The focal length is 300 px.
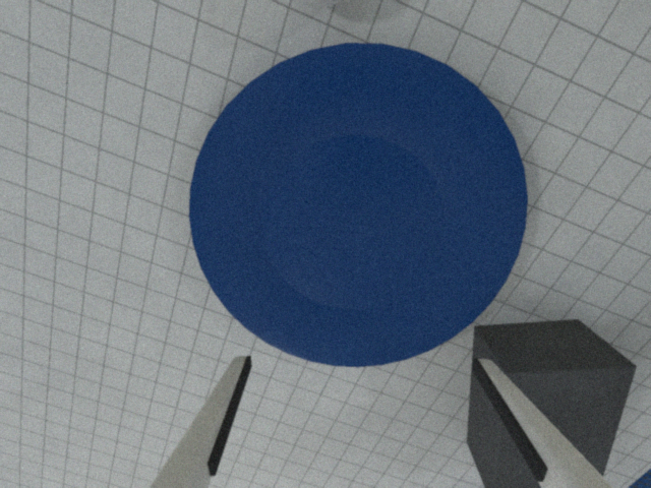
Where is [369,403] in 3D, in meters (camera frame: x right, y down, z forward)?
(0.041, 0.146, 0.280)

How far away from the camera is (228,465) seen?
32.0cm

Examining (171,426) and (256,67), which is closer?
(256,67)

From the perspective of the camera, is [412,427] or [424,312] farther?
[412,427]

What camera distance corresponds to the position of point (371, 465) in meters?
0.31

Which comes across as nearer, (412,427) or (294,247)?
(294,247)

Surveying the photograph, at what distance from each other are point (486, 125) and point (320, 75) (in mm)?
102

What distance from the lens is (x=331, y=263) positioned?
228 millimetres

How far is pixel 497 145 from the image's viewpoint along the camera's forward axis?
0.18m

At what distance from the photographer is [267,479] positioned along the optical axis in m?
0.33

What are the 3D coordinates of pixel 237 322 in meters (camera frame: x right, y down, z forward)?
(-0.074, 0.066, 0.256)

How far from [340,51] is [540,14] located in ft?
0.38

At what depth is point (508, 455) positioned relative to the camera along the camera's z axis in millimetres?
223

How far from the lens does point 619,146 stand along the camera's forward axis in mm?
194

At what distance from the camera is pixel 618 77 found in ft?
0.59

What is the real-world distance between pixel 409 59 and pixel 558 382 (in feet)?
0.72

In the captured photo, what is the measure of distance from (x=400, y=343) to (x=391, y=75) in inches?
7.38
